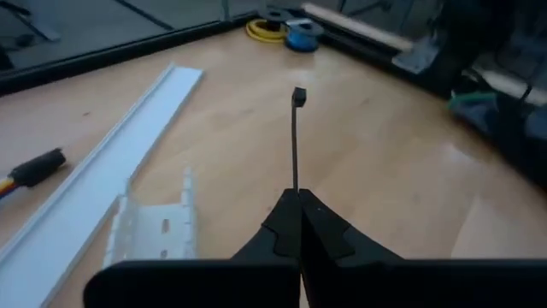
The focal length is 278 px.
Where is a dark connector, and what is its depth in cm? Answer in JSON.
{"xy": [38, 167], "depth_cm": 23.8}
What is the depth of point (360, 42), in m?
0.512
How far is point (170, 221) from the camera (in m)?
0.233
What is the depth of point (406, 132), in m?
0.360
